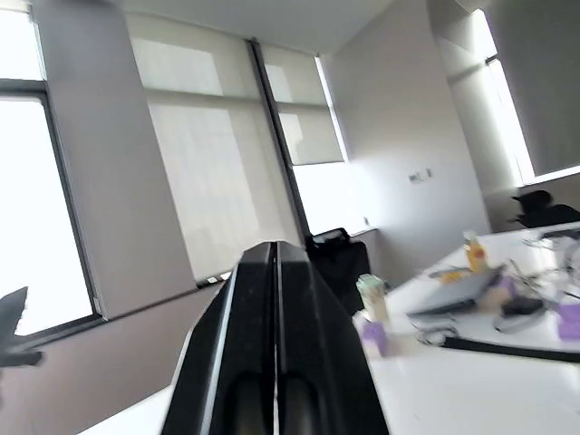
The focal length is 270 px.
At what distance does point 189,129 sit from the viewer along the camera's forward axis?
1.851m

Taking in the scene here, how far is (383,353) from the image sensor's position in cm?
73.5

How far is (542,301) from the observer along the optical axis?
74.1cm

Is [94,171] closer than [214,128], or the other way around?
[94,171]

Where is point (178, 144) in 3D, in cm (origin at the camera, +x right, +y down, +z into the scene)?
(-66.7, -57.7, 178.5)

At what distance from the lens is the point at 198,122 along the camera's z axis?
190.0 centimetres

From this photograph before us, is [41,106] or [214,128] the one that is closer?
[41,106]

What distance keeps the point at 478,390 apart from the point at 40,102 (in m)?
2.079

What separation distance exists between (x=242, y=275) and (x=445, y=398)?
0.645 meters

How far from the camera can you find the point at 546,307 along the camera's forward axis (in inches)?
28.56

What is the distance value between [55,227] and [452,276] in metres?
1.816

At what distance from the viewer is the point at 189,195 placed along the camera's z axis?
177.2 cm

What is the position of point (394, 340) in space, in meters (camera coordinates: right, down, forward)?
(0.327, 0.307, 0.794)

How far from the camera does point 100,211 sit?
1.406m

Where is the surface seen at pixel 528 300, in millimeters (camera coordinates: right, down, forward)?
(677, 182, 750)

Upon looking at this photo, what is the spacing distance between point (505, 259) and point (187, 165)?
1780 millimetres

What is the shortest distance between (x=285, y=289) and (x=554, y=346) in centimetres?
79.9

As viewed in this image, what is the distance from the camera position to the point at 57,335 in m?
1.216

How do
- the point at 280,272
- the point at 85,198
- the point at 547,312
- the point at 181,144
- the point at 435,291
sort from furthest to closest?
the point at 181,144, the point at 85,198, the point at 435,291, the point at 547,312, the point at 280,272

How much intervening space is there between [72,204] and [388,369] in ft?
5.040

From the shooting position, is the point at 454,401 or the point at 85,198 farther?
the point at 85,198

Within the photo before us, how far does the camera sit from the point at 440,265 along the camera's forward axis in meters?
1.375

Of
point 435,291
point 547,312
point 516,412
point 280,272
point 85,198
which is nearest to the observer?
point 280,272
